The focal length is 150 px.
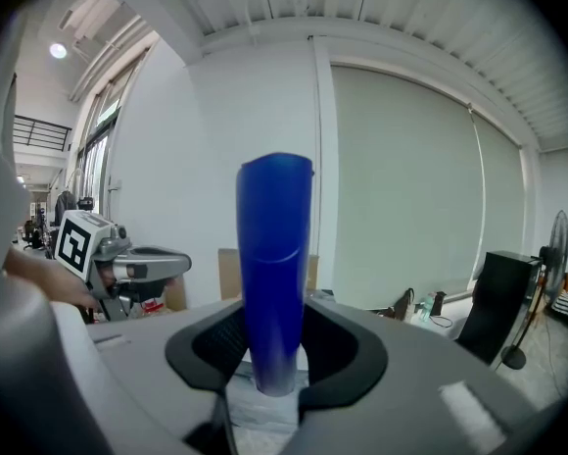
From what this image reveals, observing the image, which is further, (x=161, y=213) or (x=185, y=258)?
(x=161, y=213)

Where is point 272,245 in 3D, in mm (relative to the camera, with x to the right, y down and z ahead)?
(-5, 8, 64)

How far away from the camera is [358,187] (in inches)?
37.91

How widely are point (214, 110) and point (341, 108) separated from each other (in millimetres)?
933

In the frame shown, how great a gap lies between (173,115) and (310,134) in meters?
1.13

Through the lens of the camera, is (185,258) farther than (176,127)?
No

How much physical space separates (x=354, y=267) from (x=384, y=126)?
110.7cm

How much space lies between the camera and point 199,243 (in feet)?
2.99

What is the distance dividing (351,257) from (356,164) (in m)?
0.67

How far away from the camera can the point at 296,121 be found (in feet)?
2.61

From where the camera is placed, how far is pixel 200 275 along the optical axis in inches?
36.78

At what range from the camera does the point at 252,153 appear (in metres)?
0.83

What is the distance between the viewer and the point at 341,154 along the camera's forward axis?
3.125 ft

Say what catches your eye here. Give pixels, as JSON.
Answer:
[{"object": "upright blue bottle", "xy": [274, 263]}]

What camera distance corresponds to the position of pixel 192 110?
846 millimetres

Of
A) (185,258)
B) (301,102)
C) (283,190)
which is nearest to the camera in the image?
(283,190)

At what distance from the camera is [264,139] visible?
82.2 centimetres

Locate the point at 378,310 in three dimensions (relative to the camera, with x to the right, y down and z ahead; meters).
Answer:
(0.794, 0.686, 1.028)
